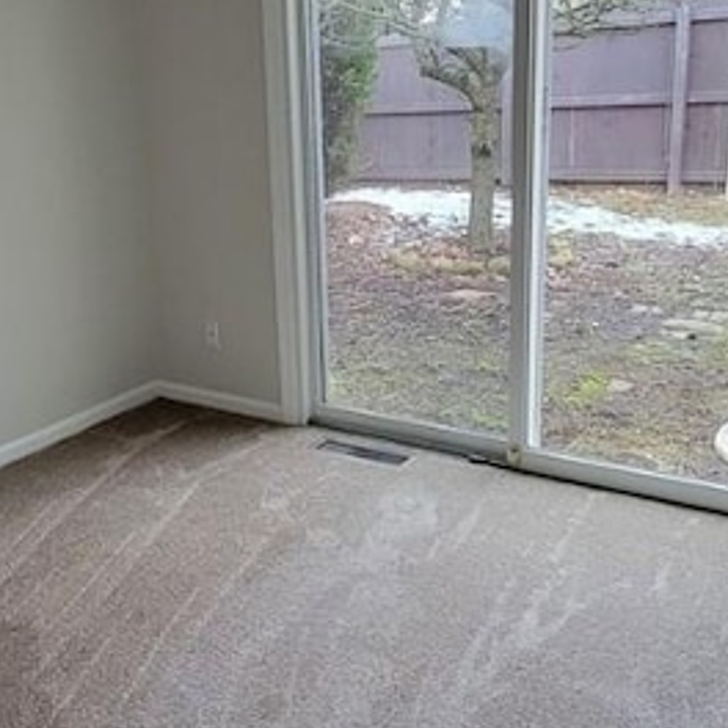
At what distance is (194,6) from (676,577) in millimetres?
2420

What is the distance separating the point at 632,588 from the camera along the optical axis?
8.41ft

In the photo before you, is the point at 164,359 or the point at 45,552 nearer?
the point at 45,552

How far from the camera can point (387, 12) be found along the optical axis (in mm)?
3099

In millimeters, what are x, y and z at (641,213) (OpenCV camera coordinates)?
(781, -444, 2894)

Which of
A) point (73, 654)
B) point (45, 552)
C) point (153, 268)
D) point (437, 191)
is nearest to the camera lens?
point (73, 654)

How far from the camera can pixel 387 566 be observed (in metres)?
2.64

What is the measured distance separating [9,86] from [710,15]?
2.14 meters

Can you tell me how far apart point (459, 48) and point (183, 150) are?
1133mm

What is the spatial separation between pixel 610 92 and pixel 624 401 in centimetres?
94

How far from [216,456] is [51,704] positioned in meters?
1.38

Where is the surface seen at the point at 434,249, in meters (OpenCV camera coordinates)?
(0.22, -0.39, 3.25)

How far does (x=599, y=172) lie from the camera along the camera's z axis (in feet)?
9.54

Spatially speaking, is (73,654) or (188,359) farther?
(188,359)

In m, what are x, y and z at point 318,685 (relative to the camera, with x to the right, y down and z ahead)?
(-0.11, 0.71, 2.15)

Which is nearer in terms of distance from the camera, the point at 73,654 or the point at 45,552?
the point at 73,654

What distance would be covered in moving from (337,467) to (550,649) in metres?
1.12

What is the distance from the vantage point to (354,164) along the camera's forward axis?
130 inches

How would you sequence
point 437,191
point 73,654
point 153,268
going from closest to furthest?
point 73,654 < point 437,191 < point 153,268

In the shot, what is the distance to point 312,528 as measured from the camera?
2.84 meters

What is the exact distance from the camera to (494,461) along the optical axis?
3282 mm

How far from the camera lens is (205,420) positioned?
370 centimetres

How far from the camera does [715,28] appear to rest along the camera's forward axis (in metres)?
2.66
